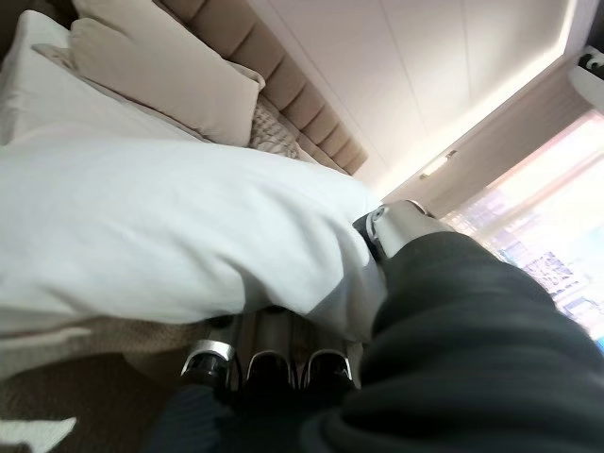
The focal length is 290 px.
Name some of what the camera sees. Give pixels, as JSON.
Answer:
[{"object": "padded headboard", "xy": [284, 85]}]

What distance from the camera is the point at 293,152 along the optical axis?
1302mm
